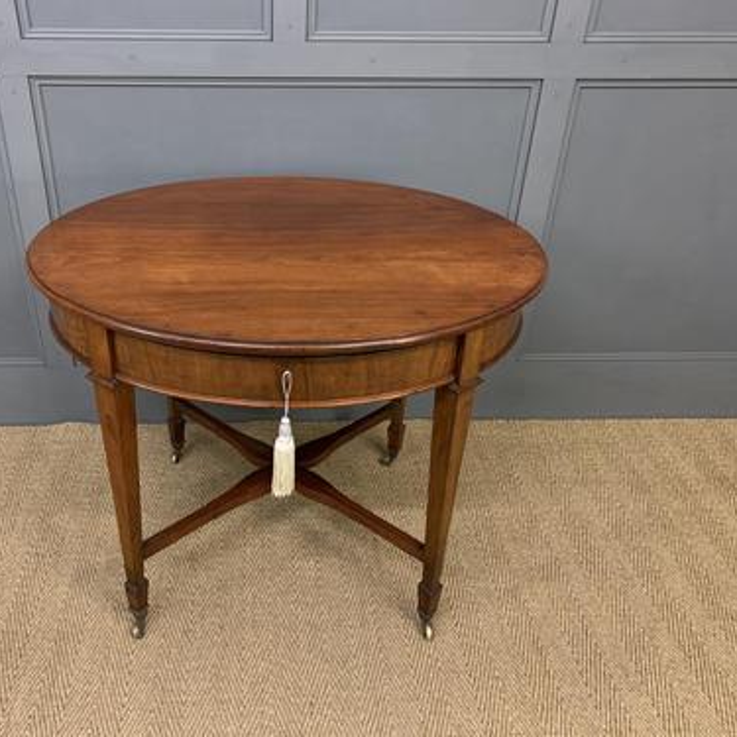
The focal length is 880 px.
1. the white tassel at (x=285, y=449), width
0.04 meters
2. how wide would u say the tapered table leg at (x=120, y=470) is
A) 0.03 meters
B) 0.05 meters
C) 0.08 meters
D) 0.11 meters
B)
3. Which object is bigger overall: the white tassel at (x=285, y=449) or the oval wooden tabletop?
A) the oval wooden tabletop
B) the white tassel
A)
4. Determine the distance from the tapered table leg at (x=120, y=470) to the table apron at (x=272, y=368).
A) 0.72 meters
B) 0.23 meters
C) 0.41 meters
C)
